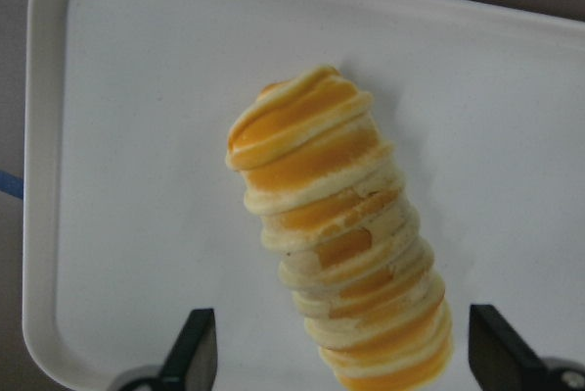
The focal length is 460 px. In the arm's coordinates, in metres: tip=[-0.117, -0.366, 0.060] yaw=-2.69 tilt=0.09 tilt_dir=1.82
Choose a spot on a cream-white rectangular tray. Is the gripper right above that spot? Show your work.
Cream-white rectangular tray: at (155, 40)
Where the gripper would land: (336, 290)
Error right in the picture ≈ -0.077 m
Error up in the picture ≈ 0.101 m
Picture right, in the arm's axes = (cos(yaw), sin(yaw)) = (cos(-2.69), sin(-2.69)) = (-0.900, -0.436)
Picture up, in the arm's axes = (-sin(yaw), cos(yaw)) = (0.436, -0.900)
Move = error right × picture right + error up × picture up = -0.077 × (-0.900, -0.436) + 0.101 × (0.436, -0.900) = (0.113, -0.057) m
New position = tip + move = (-0.117, -0.366) + (0.113, -0.057) = (-0.004, -0.423) m
Length of the move = √(0.113² + (-0.057)²) = 0.127 m
Lined up (within 0.02 m)? 0.127 ≥ 0.02, so no
